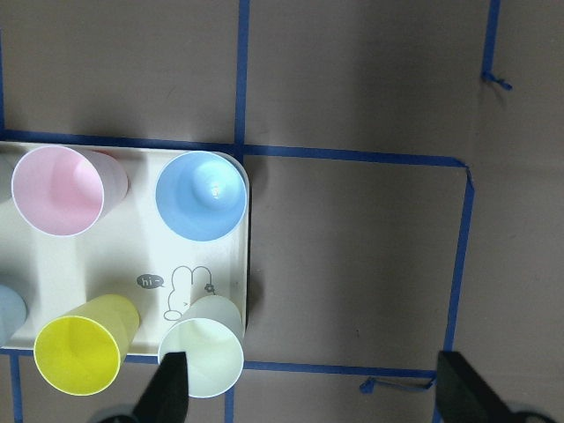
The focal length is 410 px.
### Can you tell how far the point at <419, 213> is from the camera? Roughly is fine. Say it as you would aloud.
four hundred twenty-eight millimetres

### Work out how far the point at <344, 102> is from the camera's viewpoint. Roughly is fine. Say it as you would aloud.
four hundred seven millimetres

### Please compute the straight-line distance between the point at <237, 267> and the point at <380, 340>. Roughly is fine. Say it as you would aloud.
one hundred seventy-eight millimetres

### What's the depth of the point at <380, 340> in this frame? Roughly is fine. Say it as you would aloud.
four hundred fifty-four millimetres

### If I'm looking through this camera, how far away is the point at <194, 330>? Roughly is fine. Say it as you would aloud.
four hundred forty-six millimetres

### Calculate the distance from the point at <194, 330> to the point at <313, 173>. Roughly is fine. Say it as you would aloud.
two hundred fourteen millimetres

### How far does the point at <237, 267> lie from the point of view of this shot? Roughly is fine. Say it as you would aloud.
four hundred thirty-six millimetres

### Say the depth of the point at <313, 173>. Roughly is fine. Say it as you would aloud.
four hundred nineteen millimetres

